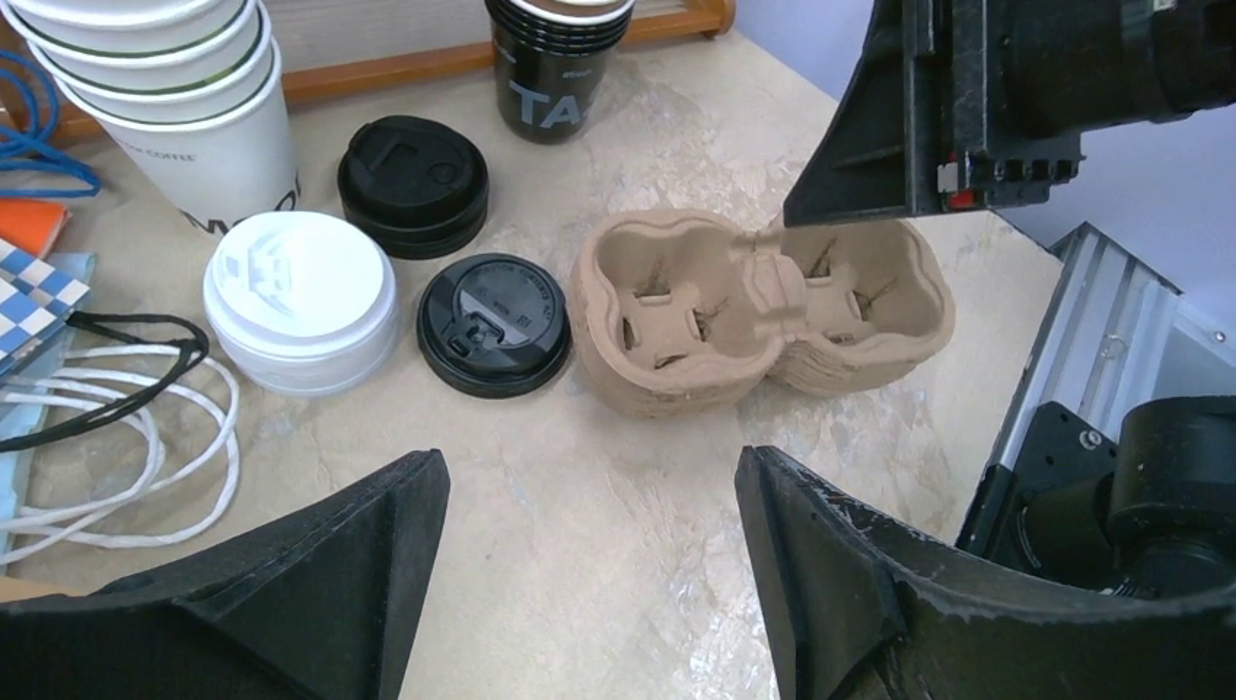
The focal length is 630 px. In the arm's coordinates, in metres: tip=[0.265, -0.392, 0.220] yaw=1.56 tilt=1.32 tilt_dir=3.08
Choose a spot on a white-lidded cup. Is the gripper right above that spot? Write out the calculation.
White-lidded cup: pixel (105, 32)
Going straight down, the gripper lands at: (527, 581)
Gap right in the image ≈ -0.177 m
Gap up in the image ≈ 0.160 m
Image right, in the arm's axes = (cos(yaw), sin(yaw)) = (cos(1.56), sin(1.56)) = (0.011, 1.000)
Image up, in the arm's axes = (-sin(yaw), cos(yaw)) = (-1.000, 0.011)
Move = gap right × image right + gap up × image up = -0.177 × (0.011, 1.000) + 0.160 × (-1.000, 0.011) = (-0.162, -0.175) m
Goal = tip + move = (0.265, -0.392) + (-0.162, -0.175) = (0.103, -0.567) m
Length of the move = √((-0.162)² + (-0.175)²) = 0.238 m
Lined up (within 0.02 m)? 0.238 ≥ 0.02, so no
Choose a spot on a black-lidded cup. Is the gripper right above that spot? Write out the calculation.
Black-lidded cup: pixel (551, 54)
Going straight down, the gripper lands at: (527, 581)
Gap right in the image ≈ -0.015 m (measured in the arm's xy plane; from this camera angle, the point appears right of the landing spot)
Gap up in the image ≈ 0.275 m
Image right, in the arm's axes = (cos(yaw), sin(yaw)) = (cos(1.56), sin(1.56)) = (0.011, 1.000)
Image up, in the arm's axes = (-sin(yaw), cos(yaw)) = (-1.000, 0.011)
Move = gap right × image right + gap up × image up = -0.015 × (0.011, 1.000) + 0.275 × (-1.000, 0.011) = (-0.275, -0.012) m
Goal = tip + move = (0.265, -0.392) + (-0.275, -0.012) = (-0.010, -0.404) m
Length of the move = √((-0.275)² + (-0.012)²) = 0.275 m
Lined up (within 0.02 m)? 0.275 ≥ 0.02, so no
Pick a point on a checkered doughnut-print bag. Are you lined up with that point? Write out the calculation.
Checkered doughnut-print bag: pixel (40, 290)
Going straight down, the gripper lands at: (527, 581)
Gap right in the image ≈ -0.243 m
Gap up in the image ≈ 0.116 m
Image right, in the arm's axes = (cos(yaw), sin(yaw)) = (cos(1.56), sin(1.56)) = (0.011, 1.000)
Image up, in the arm's axes = (-sin(yaw), cos(yaw)) = (-1.000, 0.011)
Move = gap right × image right + gap up × image up = -0.243 × (0.011, 1.000) + 0.116 × (-1.000, 0.011) = (-0.119, -0.242) m
Goal = tip + move = (0.265, -0.392) + (-0.119, -0.242) = (0.146, -0.634) m
Length of the move = √((-0.119)² + (-0.242)²) = 0.270 m
Lined up (within 0.02 m)? 0.270 ≥ 0.02, so no
